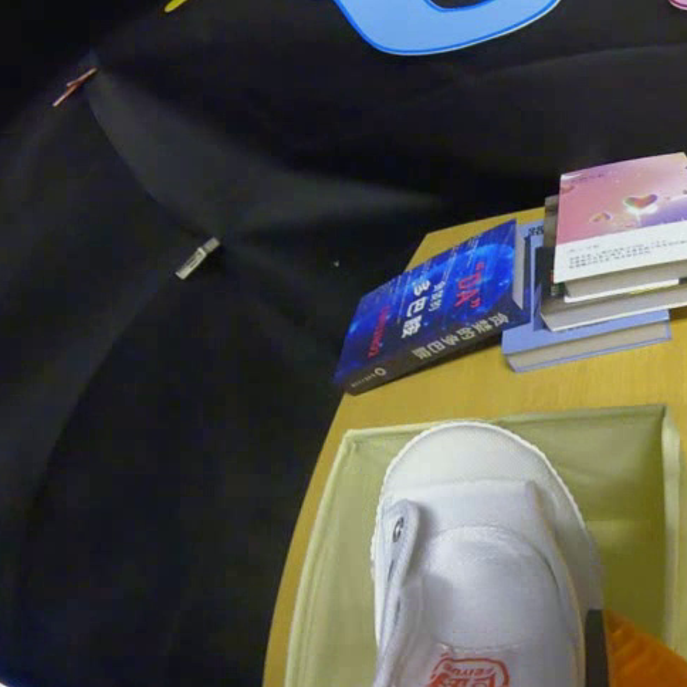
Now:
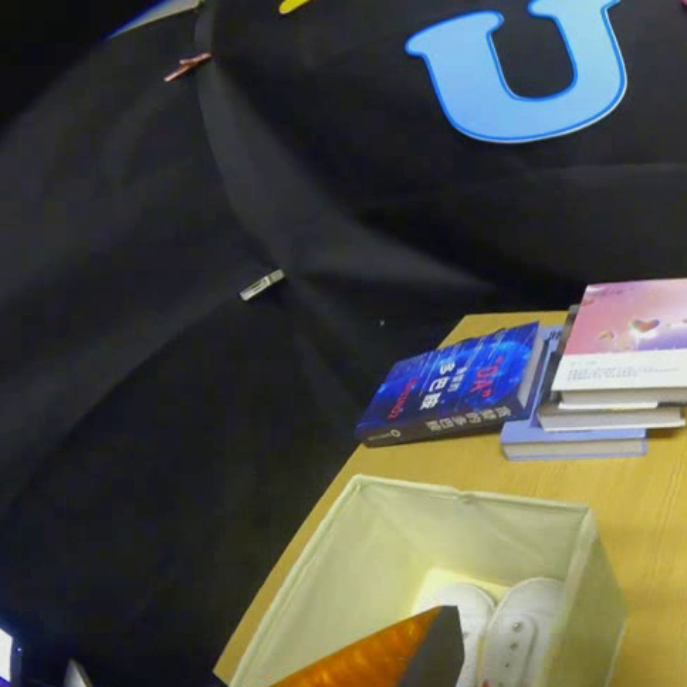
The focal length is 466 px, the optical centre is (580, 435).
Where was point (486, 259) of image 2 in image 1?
[437, 175]
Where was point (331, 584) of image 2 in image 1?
[356, 559]
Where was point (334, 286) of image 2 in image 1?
[276, 240]
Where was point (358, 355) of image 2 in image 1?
[318, 303]
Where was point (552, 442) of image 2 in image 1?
[563, 342]
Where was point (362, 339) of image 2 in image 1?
[318, 286]
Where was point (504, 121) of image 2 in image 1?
[434, 33]
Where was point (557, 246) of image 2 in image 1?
[516, 145]
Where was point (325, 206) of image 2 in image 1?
[251, 160]
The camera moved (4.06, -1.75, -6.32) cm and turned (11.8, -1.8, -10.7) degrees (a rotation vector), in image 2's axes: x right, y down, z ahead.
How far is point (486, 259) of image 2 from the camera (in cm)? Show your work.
Same point in image 1: (437, 175)
Lens distortion: too large to triangulate
Depth: about 75.6 cm
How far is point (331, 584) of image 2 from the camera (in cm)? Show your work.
Same point in image 1: (356, 559)
Lens distortion: too large to triangulate
Depth: about 30.3 cm
